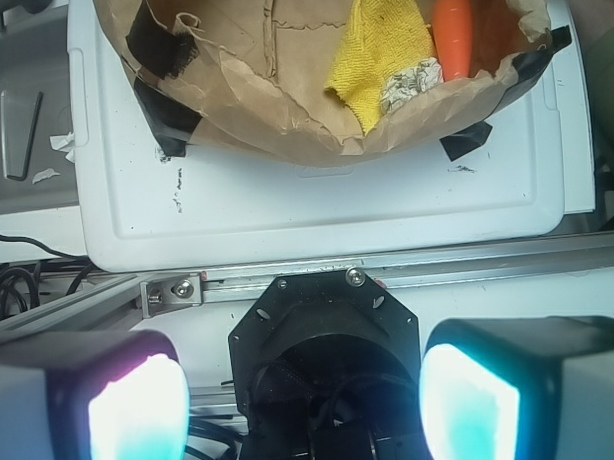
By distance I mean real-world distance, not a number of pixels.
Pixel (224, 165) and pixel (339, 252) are 12.8 centimetres apart.
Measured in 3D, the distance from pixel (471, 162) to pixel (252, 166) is 19.7 centimetres.
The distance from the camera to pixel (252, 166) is 29.3 centimetres.
